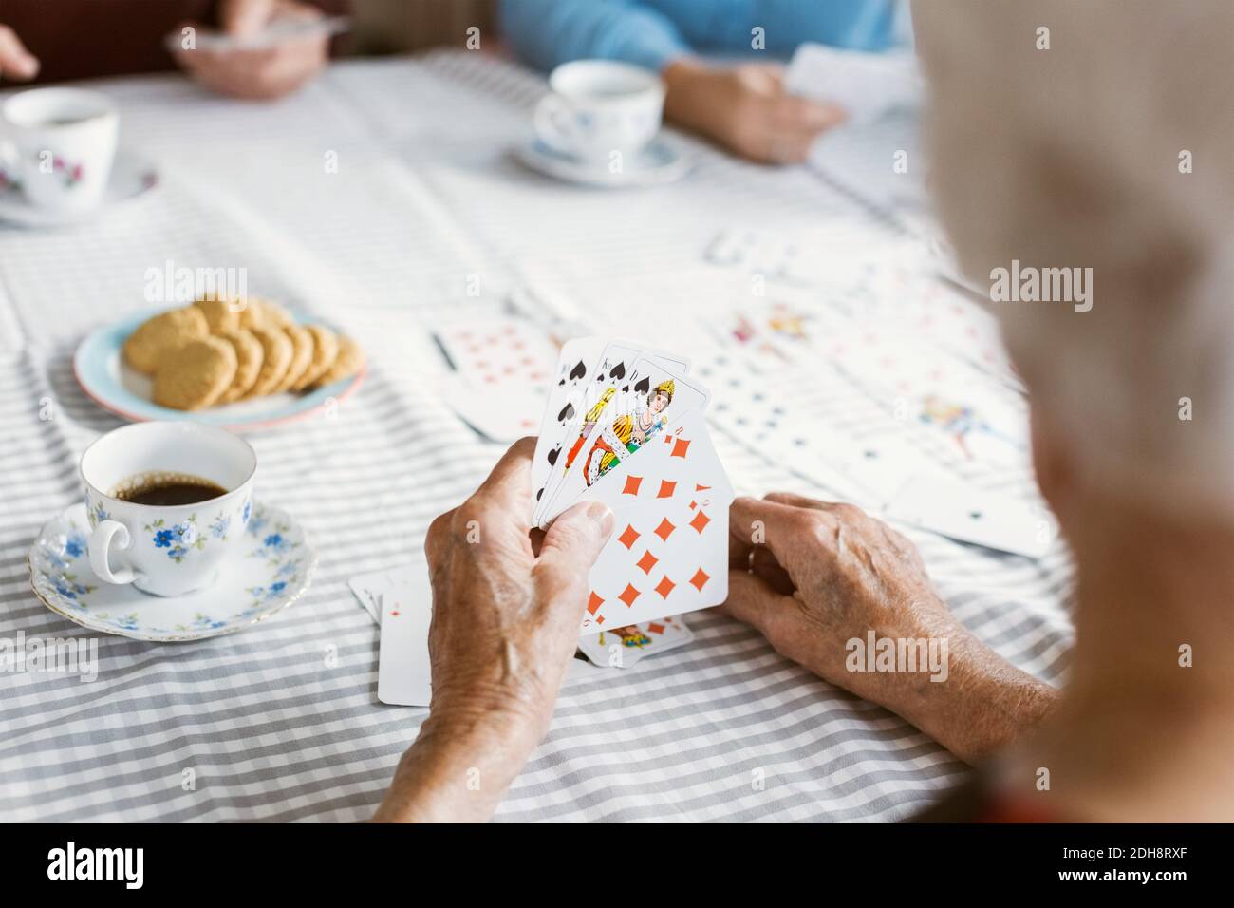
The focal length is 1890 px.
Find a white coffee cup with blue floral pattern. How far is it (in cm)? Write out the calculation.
Pixel: (167, 528)
Opposite edges: (106, 582), (225, 430)
Size in pixels = √((225 - 106)² + (582 - 430)²) = 193 px
Physical size ≈ 9.6 cm
Distance = focal length · physical size / size in pixels = 1890 · 9.6 / 193 = 94.0 cm
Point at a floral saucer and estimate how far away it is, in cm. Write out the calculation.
Pixel: (185, 613)
Opposite edges: (32, 586), (311, 578)
Size in pixels = √((311 - 32)² + (586 - 578)²) = 279 px
Physical size ≈ 13.9 cm
Distance = focal length · physical size / size in pixels = 1890 · 13.9 / 279 = 94.2 cm
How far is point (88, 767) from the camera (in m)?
0.845
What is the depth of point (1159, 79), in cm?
62.8
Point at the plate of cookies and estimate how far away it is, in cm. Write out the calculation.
Pixel: (218, 365)
Opposite edges: (73, 365), (362, 365)
Size in pixels = 362 - 73 = 289 px
Physical size ≈ 16.9 cm
Distance = focal length · physical size / size in pixels = 1890 · 16.9 / 289 = 110.5 cm
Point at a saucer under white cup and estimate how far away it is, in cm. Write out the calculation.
Pixel: (169, 541)
Opposite edges: (31, 546), (308, 541)
Size in pixels = √((308 - 31)² + (546 - 541)²) = 277 px
Physical size ≈ 13.8 cm
Distance = focal length · physical size / size in pixels = 1890 · 13.8 / 277 = 94.2 cm
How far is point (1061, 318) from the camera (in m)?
0.667
